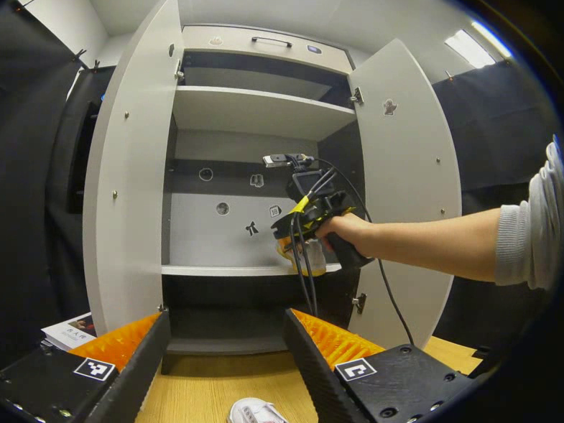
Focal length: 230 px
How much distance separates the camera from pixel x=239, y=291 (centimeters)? 63.7
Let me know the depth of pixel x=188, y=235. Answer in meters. 0.615
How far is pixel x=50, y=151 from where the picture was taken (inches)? 20.7
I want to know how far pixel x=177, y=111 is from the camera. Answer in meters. 0.490
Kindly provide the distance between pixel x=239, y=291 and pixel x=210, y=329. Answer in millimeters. 191
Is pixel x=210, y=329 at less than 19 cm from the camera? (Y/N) N
